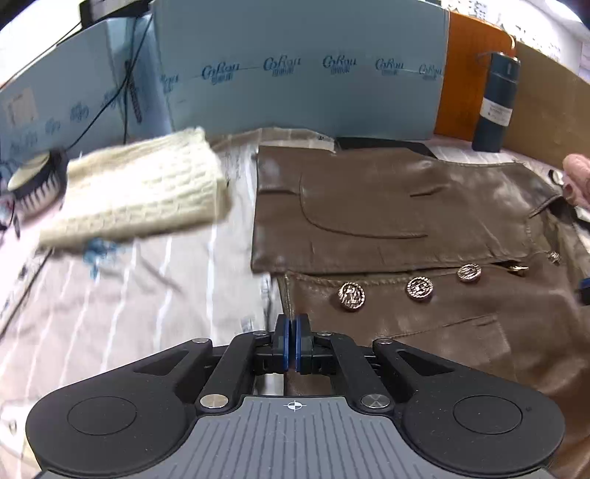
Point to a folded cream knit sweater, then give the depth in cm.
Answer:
(140, 195), 26.7 cm

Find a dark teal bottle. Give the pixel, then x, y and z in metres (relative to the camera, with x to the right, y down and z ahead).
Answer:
(496,103), at (0.390, -0.291, 0.372)

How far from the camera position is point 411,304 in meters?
0.199

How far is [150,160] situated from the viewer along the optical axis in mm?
312

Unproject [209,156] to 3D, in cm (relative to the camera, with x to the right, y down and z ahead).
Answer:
(-10.3, -11.2, 29.7)

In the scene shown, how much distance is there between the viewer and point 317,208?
0.934 feet

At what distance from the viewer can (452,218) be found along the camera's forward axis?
28.3 centimetres

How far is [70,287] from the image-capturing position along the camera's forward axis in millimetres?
212

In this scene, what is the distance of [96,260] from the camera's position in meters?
0.241

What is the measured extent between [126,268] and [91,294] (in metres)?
0.046

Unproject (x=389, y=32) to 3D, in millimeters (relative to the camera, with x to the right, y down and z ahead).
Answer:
(148, -353, 317)

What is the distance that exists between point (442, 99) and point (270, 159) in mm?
420

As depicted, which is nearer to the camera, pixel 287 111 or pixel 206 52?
pixel 206 52

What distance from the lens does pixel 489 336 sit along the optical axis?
0.169 meters

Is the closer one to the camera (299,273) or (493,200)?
(299,273)

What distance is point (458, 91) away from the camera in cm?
43.7

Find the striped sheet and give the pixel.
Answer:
[111,295]

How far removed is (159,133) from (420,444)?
485 millimetres

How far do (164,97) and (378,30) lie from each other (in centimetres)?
34.7

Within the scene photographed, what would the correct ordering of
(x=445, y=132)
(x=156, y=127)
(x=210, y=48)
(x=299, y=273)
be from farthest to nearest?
(x=445, y=132), (x=156, y=127), (x=210, y=48), (x=299, y=273)

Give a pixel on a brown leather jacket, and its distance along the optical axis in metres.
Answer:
[387,206], 0.292 metres

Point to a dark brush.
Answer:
[37,181]
